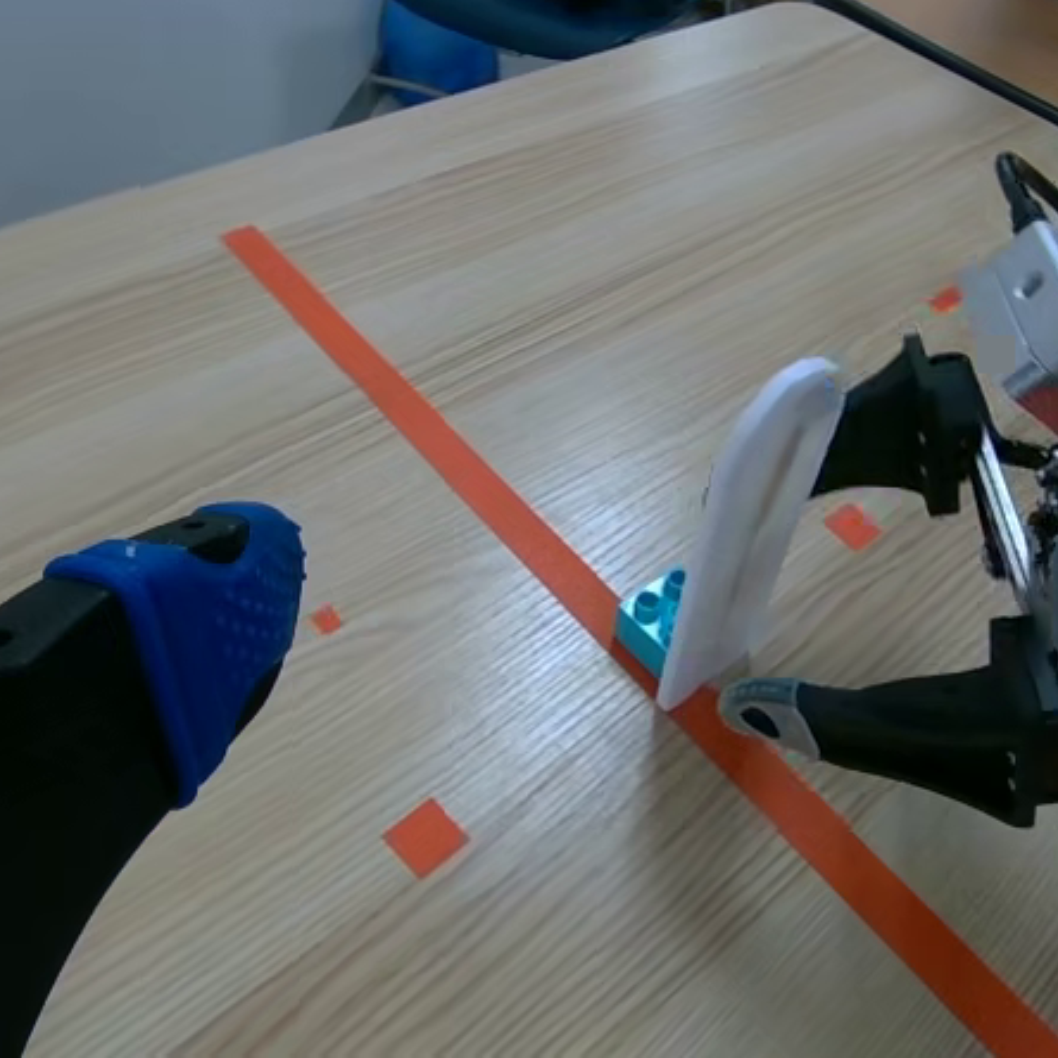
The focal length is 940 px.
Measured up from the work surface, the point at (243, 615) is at 21.6 centimetres.
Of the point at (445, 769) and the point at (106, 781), the point at (106, 781) is higher.
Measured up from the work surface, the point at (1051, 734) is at 11.7 centimetres.
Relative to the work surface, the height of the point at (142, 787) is 21.5 centimetres.
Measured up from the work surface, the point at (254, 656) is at 21.0 centimetres.
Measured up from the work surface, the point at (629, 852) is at 0.0 centimetres.
